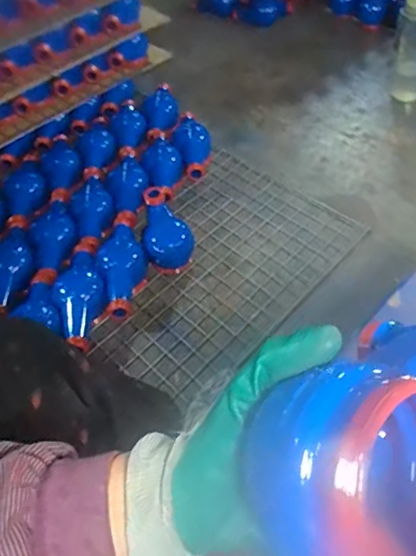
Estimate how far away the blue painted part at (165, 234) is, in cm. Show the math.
Opposite edges: (143, 195), (190, 259)
Actual span ~ 15.8 cm
Span in the image = sqrt((190 - 143)**2 + (259 - 195)**2) = 79 px
Focal length ~ 520 px
Distance = focal length * actual span / span in the image = 520 * 15.8 / 79 = 104.0 cm
